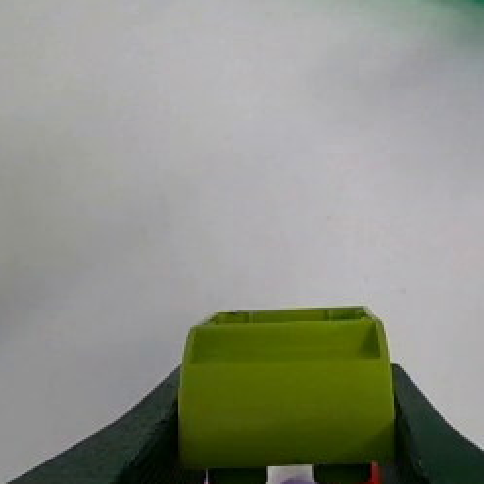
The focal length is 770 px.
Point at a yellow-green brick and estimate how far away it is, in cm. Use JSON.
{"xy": [281, 387], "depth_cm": 11.2}
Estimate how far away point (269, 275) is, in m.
0.364
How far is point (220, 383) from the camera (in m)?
0.113
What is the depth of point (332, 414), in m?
0.111
